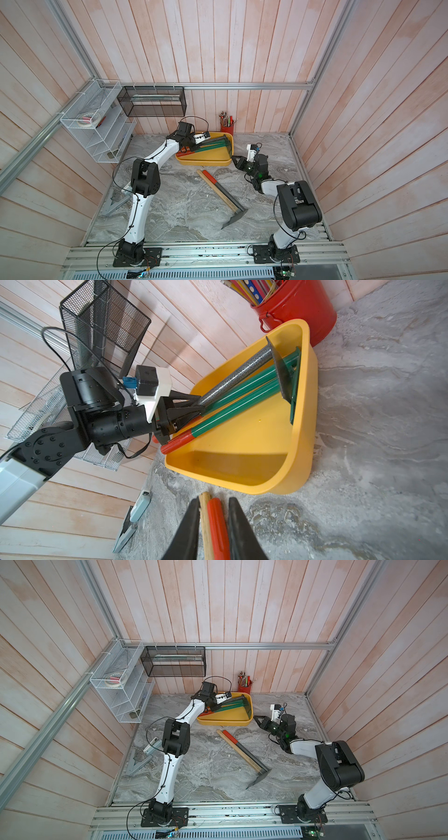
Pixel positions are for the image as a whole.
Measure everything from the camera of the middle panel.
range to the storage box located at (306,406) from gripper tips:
14 cm.
